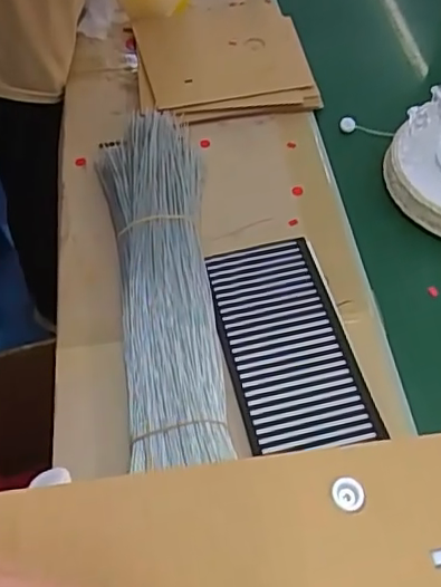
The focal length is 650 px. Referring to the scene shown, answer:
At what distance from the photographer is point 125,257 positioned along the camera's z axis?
2.270 feet

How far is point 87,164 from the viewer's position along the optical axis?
31.49 inches

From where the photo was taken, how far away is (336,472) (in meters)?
0.272

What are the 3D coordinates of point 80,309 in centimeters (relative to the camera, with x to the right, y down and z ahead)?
(-15.2, 1.6, 70.5)

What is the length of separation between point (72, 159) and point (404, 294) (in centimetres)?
45.0

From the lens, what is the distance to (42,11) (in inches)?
30.24

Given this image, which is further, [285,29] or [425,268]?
[285,29]

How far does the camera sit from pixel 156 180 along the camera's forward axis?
734 mm

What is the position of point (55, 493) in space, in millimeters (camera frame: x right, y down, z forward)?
(-63, 76, 256)

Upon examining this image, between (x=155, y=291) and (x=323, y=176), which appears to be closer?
(x=155, y=291)

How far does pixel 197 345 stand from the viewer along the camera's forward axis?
2.040ft

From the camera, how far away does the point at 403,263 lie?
808 millimetres

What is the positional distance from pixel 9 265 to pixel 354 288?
116.3 centimetres

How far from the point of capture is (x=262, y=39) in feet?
2.981

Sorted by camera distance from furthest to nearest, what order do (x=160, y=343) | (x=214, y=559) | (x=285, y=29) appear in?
1. (x=285, y=29)
2. (x=160, y=343)
3. (x=214, y=559)

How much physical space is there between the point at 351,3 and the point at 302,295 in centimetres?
69.9

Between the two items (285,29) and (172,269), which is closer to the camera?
(172,269)

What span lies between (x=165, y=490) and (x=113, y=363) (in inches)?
16.89

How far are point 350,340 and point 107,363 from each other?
25.6 cm

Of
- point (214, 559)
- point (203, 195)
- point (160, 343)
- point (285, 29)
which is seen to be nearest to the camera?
point (214, 559)

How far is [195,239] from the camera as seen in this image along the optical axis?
69.4cm

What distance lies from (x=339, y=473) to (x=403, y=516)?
0.028m

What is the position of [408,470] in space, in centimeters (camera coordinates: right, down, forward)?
(7.7, 7.2, 27.6)
